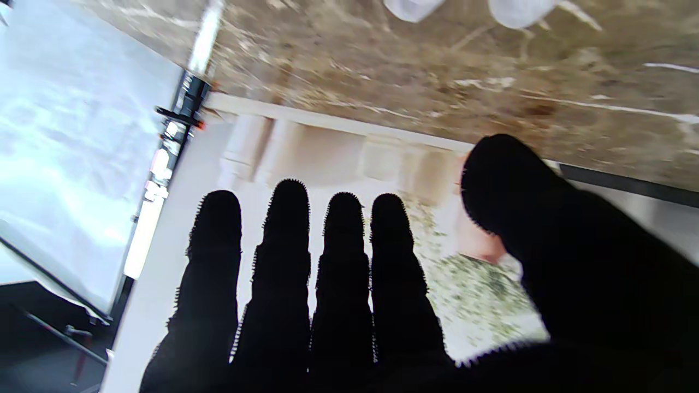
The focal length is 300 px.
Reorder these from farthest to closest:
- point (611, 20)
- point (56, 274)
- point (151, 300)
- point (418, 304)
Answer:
point (56, 274), point (151, 300), point (611, 20), point (418, 304)

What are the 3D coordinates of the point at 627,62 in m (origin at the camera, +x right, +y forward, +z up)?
(0.170, 0.173, 0.078)

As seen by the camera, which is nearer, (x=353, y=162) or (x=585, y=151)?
(x=585, y=151)

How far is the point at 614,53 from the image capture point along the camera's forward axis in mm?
169

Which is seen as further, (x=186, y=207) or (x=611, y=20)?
(x=186, y=207)

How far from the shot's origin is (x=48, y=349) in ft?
7.178

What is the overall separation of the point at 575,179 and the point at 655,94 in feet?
0.895

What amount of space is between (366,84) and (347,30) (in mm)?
97

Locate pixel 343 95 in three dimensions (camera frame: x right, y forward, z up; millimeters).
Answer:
(5, 381, 128)

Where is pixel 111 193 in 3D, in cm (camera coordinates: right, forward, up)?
(-108.6, 141.3, 0.8)

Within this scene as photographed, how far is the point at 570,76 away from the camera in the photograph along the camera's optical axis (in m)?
0.203

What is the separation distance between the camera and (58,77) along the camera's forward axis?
1431 millimetres

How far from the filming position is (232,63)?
38.7 cm

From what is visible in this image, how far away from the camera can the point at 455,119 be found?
1.134 feet

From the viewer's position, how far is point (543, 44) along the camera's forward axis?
0.180 m

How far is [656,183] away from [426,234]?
29.0cm

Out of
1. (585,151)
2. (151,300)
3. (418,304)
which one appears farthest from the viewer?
(151,300)

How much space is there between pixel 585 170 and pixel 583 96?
22.0cm

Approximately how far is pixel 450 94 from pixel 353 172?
297 mm

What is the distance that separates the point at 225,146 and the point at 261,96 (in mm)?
240

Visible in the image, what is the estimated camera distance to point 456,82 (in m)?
0.262

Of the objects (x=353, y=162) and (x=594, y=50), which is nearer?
(x=594, y=50)

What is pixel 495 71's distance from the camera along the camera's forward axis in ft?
0.743
